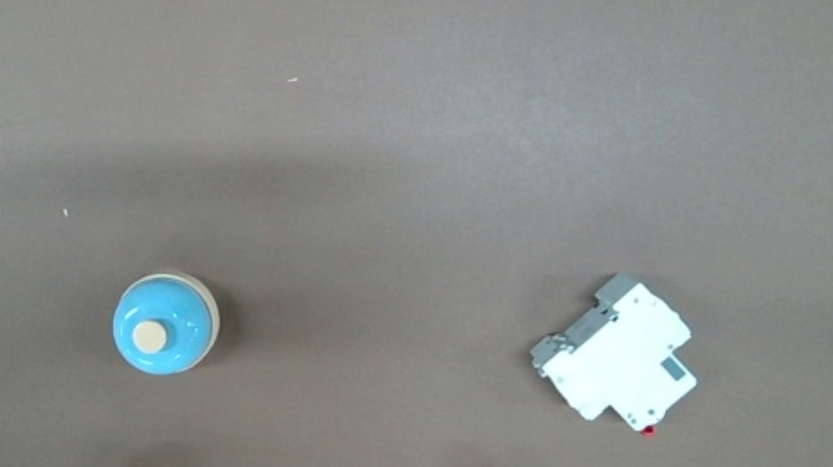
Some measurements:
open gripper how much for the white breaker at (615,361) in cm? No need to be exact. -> Approx. 8 cm
